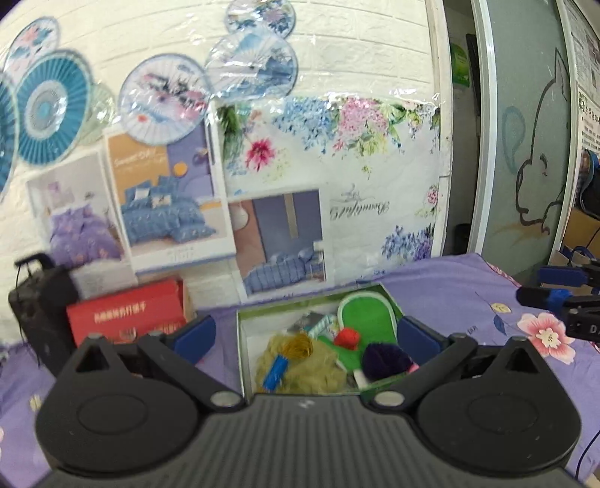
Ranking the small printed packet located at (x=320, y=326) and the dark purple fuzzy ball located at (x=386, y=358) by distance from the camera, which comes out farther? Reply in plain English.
The more distant is the small printed packet.

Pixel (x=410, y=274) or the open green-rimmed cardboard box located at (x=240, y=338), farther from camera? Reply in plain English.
Pixel (x=410, y=274), I'd say.

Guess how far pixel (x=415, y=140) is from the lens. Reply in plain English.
The camera is 0.533 metres from pixel (x=415, y=140).

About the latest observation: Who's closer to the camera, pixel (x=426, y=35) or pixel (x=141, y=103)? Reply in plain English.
Pixel (x=141, y=103), it seems.

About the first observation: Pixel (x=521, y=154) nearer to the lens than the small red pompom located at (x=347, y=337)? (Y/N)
N

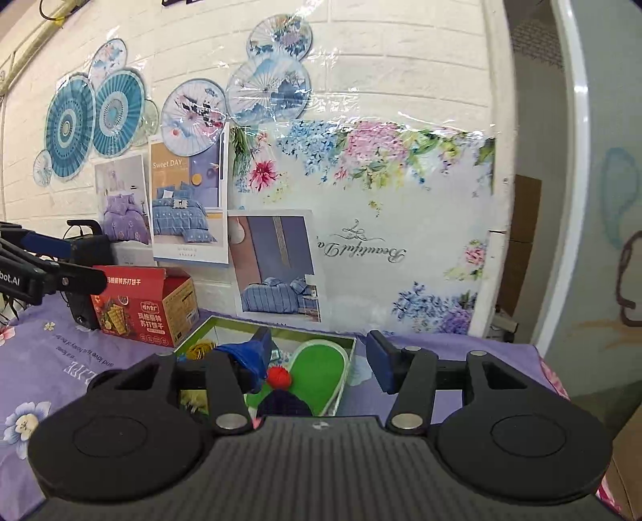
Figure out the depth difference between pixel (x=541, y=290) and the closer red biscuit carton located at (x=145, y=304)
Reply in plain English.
By about 0.799 metres.

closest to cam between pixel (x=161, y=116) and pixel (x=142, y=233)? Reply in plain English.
Looks like pixel (x=161, y=116).

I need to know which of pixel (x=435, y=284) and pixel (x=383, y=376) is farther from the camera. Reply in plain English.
The farther one is pixel (x=435, y=284).

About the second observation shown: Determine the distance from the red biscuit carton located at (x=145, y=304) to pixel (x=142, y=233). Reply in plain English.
Close to 0.190 metres.

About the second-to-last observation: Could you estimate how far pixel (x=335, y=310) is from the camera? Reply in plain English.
Estimated at 0.532 metres.

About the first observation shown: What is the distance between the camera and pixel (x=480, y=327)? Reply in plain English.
It's roughly 0.479 metres from the lens.

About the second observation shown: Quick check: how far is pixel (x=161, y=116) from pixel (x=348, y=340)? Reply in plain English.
Looks like 0.583 metres.

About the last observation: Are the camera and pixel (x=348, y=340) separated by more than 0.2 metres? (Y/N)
Y

